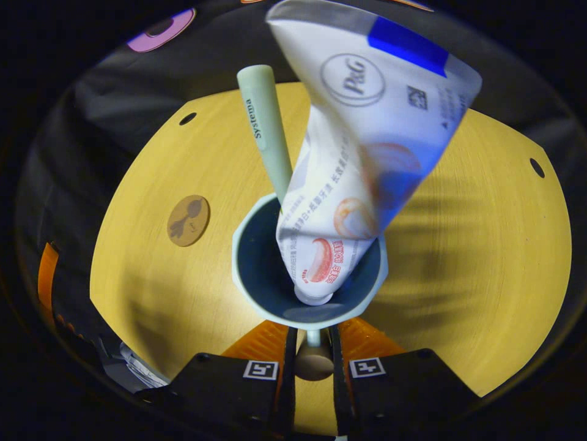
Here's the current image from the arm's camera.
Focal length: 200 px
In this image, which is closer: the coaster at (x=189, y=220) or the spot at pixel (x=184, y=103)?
The coaster at (x=189, y=220)
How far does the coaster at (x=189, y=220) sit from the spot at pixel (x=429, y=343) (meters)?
~0.373m
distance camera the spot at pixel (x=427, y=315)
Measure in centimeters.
~15.2cm
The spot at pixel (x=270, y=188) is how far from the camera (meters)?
~0.260m
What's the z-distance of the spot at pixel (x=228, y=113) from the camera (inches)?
~14.8in
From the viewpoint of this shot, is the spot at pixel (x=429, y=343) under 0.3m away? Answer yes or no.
Yes
